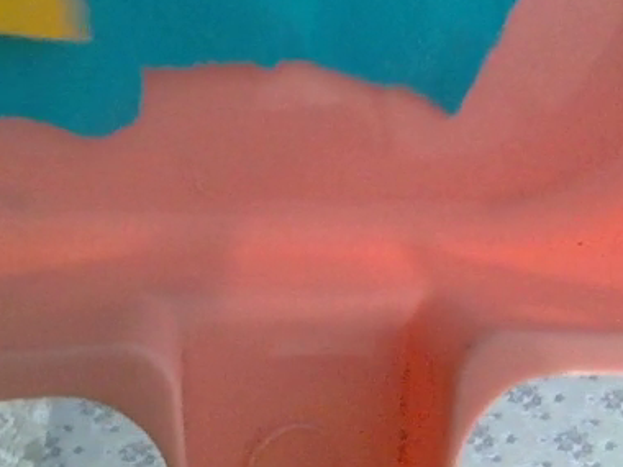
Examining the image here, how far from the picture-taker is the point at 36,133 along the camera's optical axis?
83mm

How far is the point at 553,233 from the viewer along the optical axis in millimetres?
82

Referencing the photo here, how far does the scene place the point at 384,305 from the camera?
6.1 centimetres

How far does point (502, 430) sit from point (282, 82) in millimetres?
812

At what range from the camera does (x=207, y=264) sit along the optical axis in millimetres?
71

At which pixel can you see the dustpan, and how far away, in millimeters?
(295, 294), 63 millimeters

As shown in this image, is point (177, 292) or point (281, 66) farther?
point (281, 66)

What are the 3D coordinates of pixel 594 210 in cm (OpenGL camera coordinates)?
(3.6, 0.3, -8.4)

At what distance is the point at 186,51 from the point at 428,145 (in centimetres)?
3.4

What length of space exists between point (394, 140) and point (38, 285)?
4.9cm

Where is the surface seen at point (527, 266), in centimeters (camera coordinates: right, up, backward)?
(2.5, -0.4, -7.7)

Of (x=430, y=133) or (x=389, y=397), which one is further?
(x=430, y=133)

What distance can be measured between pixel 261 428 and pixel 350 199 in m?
0.037

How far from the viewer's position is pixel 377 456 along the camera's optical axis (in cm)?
6.2

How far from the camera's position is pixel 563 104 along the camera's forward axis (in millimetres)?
89

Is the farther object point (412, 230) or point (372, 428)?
point (412, 230)

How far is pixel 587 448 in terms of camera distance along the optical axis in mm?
804

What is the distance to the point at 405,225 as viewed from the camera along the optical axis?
83mm
